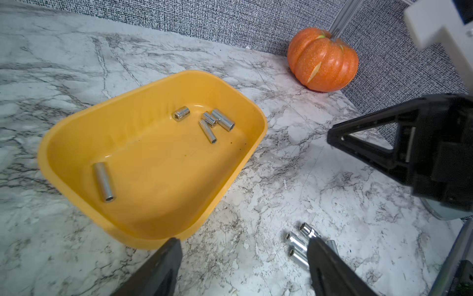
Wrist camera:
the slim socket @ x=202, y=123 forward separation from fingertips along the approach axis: 202 mm
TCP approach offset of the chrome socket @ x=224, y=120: 219 mm
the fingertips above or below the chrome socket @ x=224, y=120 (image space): below
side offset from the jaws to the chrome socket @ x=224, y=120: 30 mm to the left
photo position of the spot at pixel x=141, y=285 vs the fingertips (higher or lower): lower
